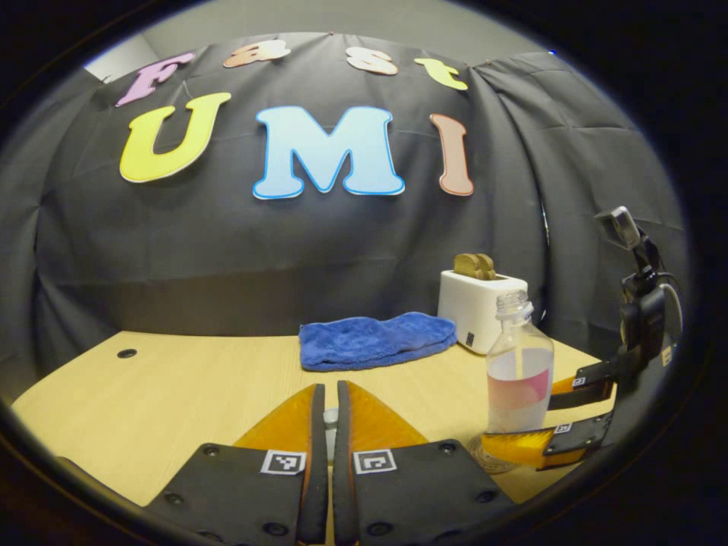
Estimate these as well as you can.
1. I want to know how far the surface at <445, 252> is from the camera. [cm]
73.0cm.
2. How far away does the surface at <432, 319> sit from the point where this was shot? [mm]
639mm.
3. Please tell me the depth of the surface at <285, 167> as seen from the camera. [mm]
554mm.
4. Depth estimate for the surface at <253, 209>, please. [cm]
54.8cm.
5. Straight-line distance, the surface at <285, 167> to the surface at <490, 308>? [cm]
62.4cm.
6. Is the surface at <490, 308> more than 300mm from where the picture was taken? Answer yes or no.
Yes.
